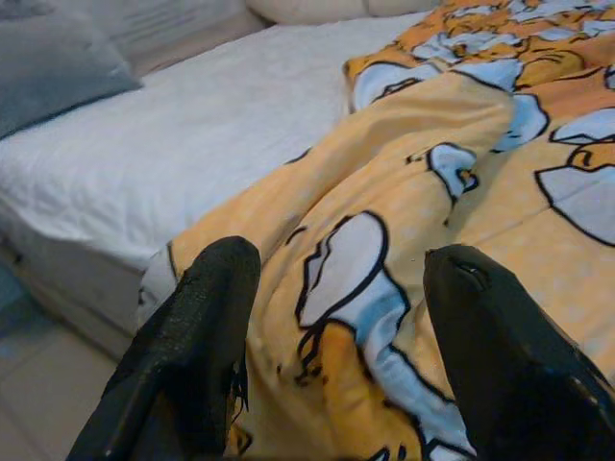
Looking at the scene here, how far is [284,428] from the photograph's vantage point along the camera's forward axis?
39.8cm

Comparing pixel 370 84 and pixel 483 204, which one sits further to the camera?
pixel 370 84

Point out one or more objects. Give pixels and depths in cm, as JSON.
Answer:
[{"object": "blanket", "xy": [384, 191], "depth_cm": 35.3}]

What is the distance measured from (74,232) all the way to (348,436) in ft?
1.69

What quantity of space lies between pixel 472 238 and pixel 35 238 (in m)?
0.72

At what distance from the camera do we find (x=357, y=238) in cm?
32.8

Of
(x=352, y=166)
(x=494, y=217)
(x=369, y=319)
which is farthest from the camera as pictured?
(x=352, y=166)

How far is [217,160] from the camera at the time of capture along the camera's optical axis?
586 millimetres

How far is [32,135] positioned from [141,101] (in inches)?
9.32

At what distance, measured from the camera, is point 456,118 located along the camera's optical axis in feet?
1.42

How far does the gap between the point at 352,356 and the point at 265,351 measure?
0.11m

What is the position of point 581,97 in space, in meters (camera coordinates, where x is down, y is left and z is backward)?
(-0.170, -0.351, -0.505)

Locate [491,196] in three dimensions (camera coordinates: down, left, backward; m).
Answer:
(-0.031, -0.174, -0.378)

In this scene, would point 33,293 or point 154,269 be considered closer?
point 154,269

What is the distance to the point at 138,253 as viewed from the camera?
0.50 meters

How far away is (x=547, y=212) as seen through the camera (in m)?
0.34

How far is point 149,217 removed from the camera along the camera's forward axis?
523 millimetres

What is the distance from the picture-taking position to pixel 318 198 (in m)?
0.40
